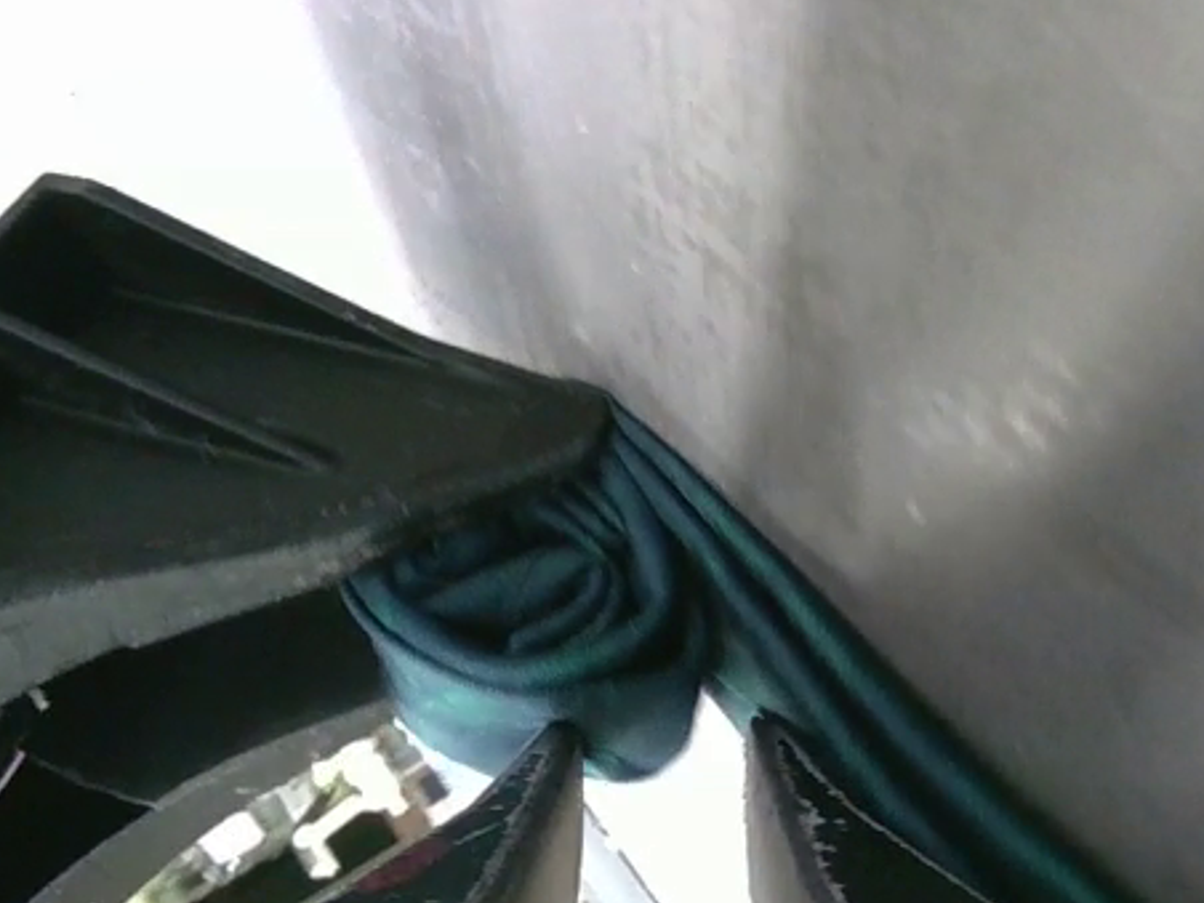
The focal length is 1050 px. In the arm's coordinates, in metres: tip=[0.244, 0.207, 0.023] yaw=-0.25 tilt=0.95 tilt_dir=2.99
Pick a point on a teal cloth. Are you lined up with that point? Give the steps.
Teal cloth: pixel (590, 605)
Going straight down, the gripper lands at: (666, 741)
Gap right in the image ~ -0.010 m
Gap up in the image ~ 0.024 m
Image right, in the arm's axes = (cos(yaw), sin(yaw)) = (cos(-0.25), sin(-0.25)) = (0.969, -0.247)
Image up, in the arm's axes = (-sin(yaw), cos(yaw)) = (0.247, 0.969)
Move = gap right * image right + gap up * image up = -0.010 * (0.969, -0.247) + 0.024 * (0.247, 0.969) = (-0.004, 0.026) m
Goal = tip + move = (0.244, 0.207) + (-0.004, 0.026) = (0.240, 0.233) m
Length of the move = sqrt((-0.004)**2 + 0.026**2) = 0.026 m
Lined up (within 0.02 m)? 0.026 >= 0.02, so no
